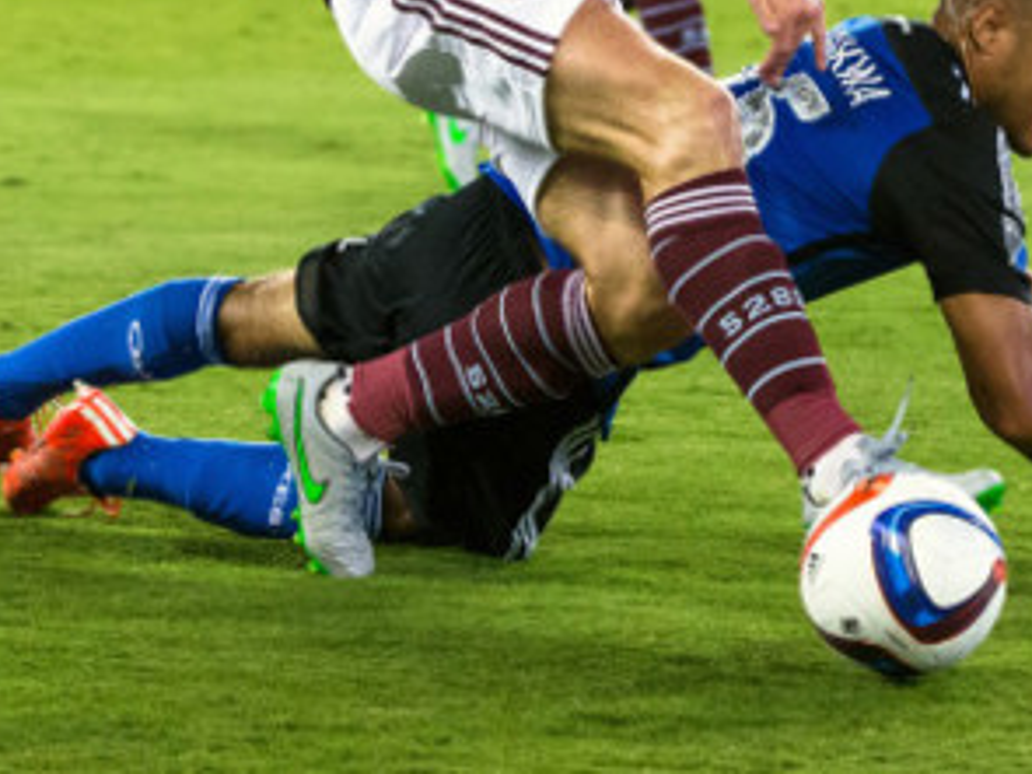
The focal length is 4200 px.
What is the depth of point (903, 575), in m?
5.578
